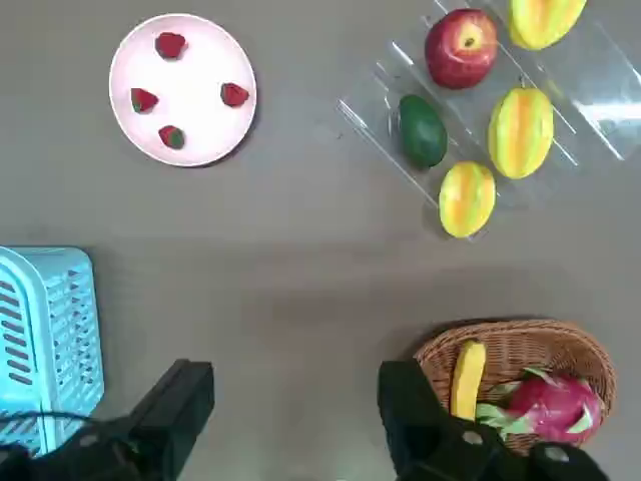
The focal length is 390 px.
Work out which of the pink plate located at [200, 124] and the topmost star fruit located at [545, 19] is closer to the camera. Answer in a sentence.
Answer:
Of the two, the pink plate located at [200, 124] and the topmost star fruit located at [545, 19], the one nearest the camera is the topmost star fruit.
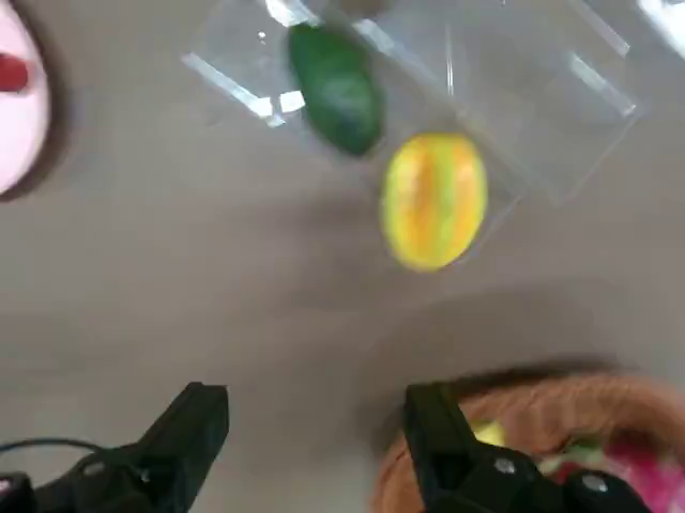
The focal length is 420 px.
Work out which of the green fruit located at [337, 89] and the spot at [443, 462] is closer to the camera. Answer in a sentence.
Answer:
Of the two, the green fruit located at [337, 89] and the spot at [443, 462], the one nearest the camera is the spot at [443, 462].
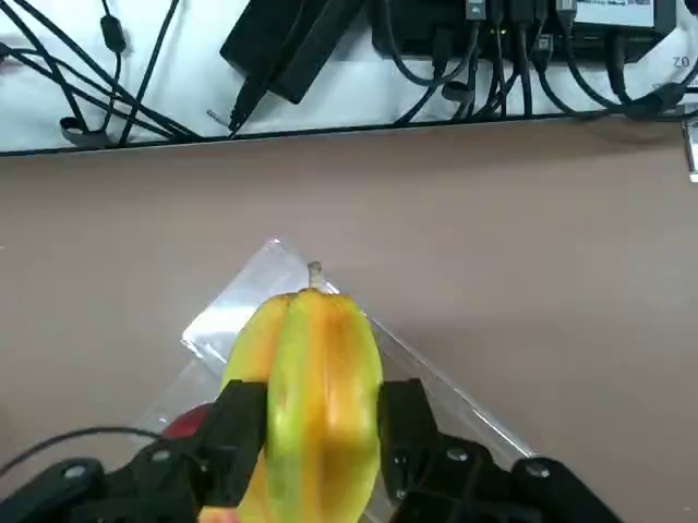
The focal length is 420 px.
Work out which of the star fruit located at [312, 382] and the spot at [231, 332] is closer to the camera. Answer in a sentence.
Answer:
Of the two, the star fruit located at [312, 382] and the spot at [231, 332], the one nearest the camera is the star fruit located at [312, 382].
